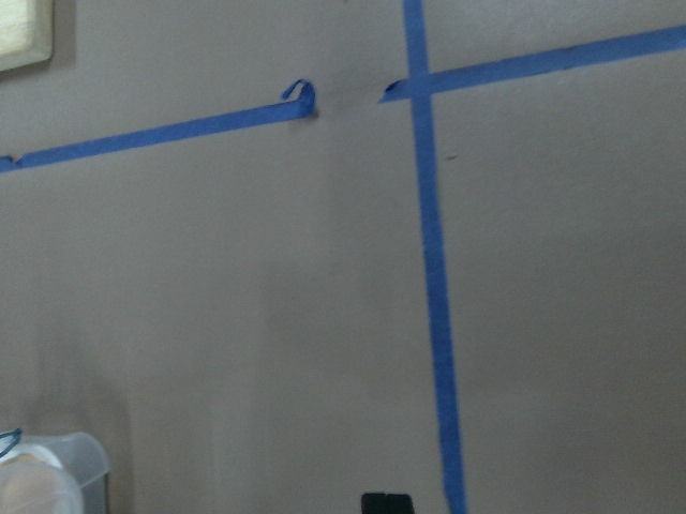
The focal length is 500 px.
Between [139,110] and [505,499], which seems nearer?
[505,499]

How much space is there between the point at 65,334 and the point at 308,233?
16.7 centimetres

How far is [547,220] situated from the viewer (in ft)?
0.728

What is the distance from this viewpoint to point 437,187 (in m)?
0.237

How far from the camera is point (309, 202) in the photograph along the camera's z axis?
25.7cm

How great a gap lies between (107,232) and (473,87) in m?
0.220

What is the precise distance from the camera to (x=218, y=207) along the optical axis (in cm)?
27.3

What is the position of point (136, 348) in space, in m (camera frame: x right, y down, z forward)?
(-0.119, 0.054, 0.284)

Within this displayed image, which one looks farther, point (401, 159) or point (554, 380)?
point (401, 159)

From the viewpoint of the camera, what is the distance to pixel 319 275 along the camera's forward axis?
25.3 cm

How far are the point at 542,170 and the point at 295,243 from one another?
0.124 meters

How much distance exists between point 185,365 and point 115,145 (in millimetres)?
138

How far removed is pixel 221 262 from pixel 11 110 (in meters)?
0.186

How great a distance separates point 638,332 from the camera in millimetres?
209

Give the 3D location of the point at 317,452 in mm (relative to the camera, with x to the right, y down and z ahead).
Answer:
(-13, 99, 250)

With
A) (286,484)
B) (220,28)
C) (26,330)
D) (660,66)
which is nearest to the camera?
(660,66)

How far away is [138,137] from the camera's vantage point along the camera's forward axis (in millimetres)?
290

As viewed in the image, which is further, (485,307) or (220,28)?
(220,28)

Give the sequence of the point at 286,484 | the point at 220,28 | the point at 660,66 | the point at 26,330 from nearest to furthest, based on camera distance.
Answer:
1. the point at 660,66
2. the point at 286,484
3. the point at 220,28
4. the point at 26,330

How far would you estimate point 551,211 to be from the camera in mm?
221

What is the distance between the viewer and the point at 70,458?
10.68 inches

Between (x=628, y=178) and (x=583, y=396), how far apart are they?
96 millimetres

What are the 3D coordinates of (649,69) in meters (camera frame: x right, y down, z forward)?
(0.131, -0.080, 0.212)
